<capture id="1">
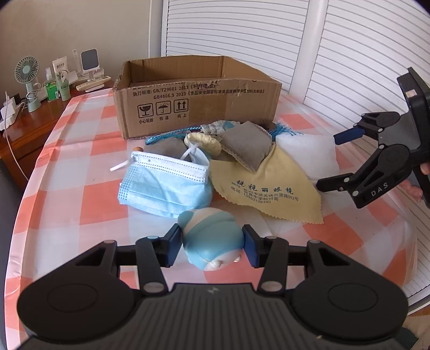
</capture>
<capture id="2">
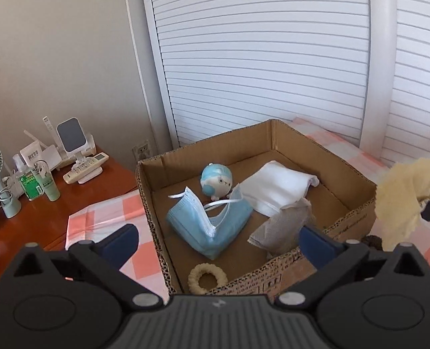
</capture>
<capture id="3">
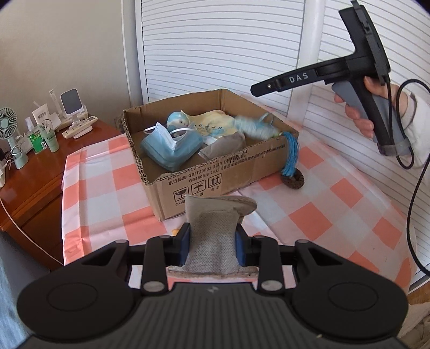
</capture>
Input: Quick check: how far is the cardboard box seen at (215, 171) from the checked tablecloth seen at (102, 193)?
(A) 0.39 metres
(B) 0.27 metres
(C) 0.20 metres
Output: C
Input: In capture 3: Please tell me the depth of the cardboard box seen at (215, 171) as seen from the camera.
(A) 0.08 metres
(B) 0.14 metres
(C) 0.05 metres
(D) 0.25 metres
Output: D
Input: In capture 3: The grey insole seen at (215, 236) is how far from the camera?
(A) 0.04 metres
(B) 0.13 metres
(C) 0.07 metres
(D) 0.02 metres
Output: B
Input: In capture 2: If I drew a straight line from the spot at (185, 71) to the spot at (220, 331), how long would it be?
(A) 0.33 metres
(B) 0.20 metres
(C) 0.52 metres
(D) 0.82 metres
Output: D
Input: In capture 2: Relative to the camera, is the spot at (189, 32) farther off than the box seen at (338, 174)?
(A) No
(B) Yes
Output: B
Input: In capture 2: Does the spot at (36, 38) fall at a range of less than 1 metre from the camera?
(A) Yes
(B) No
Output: A
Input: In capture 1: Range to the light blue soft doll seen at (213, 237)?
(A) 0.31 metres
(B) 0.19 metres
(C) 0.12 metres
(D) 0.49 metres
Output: C
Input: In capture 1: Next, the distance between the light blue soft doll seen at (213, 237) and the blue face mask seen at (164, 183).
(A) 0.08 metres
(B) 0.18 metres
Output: A
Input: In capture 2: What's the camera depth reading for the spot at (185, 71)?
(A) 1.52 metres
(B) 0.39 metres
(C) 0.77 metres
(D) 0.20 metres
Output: C
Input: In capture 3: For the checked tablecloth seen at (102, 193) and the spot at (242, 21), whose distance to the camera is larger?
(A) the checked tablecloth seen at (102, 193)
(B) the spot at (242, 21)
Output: B
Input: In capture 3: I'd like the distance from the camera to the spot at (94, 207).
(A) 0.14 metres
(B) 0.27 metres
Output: B
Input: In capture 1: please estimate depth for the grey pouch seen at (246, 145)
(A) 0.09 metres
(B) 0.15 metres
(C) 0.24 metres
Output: C
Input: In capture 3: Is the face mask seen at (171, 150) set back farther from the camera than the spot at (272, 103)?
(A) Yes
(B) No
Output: B
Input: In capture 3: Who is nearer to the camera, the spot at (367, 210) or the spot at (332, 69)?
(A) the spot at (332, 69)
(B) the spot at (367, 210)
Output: A
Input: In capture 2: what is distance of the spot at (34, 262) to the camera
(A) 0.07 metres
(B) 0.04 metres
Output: A
